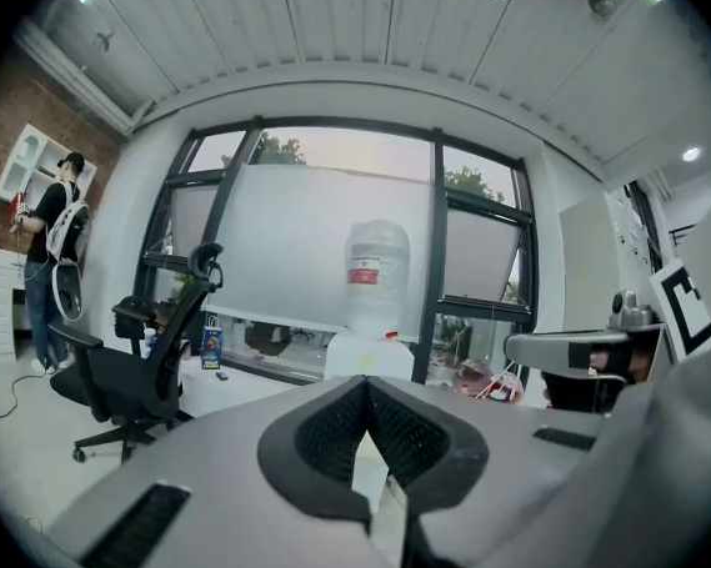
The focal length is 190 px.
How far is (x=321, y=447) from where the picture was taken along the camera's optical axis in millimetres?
65

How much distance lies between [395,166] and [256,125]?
4.571 ft

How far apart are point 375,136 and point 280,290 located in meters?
1.52

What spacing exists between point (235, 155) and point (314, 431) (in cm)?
202.7

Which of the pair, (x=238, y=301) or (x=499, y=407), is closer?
(x=499, y=407)

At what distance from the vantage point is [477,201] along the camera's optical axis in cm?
123.9

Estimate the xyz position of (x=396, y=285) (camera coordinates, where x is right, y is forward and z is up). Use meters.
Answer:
(0.152, 0.684, -0.005)

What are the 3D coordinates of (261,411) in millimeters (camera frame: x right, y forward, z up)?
(-39, 64, -52)

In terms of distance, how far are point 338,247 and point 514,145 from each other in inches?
76.54

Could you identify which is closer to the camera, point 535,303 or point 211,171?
point 535,303

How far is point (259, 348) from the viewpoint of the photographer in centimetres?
131.0

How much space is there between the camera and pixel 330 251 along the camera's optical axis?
129.1 cm

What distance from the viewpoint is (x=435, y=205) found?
1231 mm

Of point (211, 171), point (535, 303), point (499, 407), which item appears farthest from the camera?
point (211, 171)

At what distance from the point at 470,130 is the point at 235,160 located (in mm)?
2093

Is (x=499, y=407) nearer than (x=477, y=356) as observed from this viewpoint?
Yes

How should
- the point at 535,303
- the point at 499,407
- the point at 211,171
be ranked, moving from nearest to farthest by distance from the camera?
1. the point at 499,407
2. the point at 535,303
3. the point at 211,171

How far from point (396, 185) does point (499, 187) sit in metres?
0.99

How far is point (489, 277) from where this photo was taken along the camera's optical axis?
1.28 m

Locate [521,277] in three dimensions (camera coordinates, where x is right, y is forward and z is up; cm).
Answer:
(140.1, 126.9, 5.5)

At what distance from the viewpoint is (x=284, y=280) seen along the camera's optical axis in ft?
4.23

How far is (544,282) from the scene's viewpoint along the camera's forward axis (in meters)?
1.08

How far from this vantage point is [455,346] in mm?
1374
